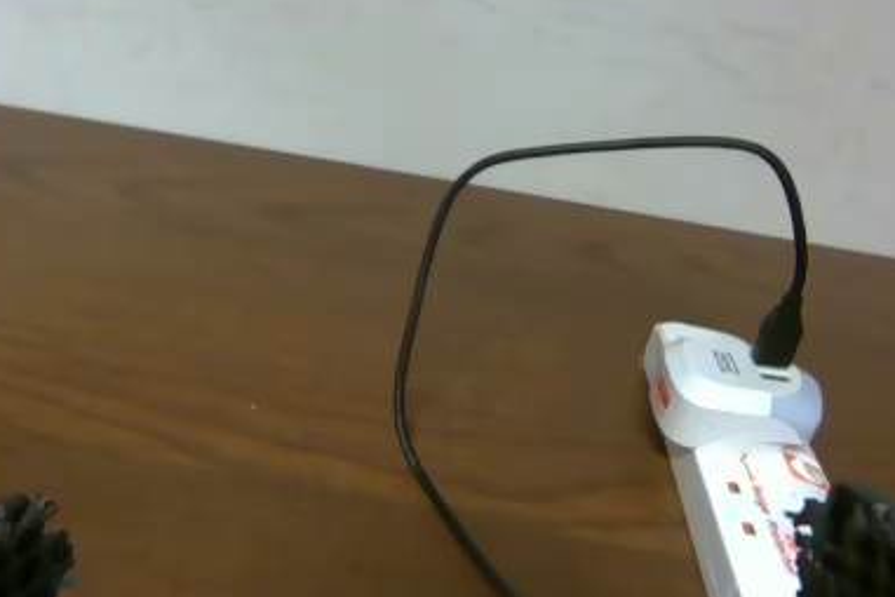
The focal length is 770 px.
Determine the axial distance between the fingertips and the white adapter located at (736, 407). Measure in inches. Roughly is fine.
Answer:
Approx. 8 inches.
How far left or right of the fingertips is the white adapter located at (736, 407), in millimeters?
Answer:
138 millimeters to the right.
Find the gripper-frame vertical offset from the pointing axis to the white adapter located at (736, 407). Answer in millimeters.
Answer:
114 millimeters down.
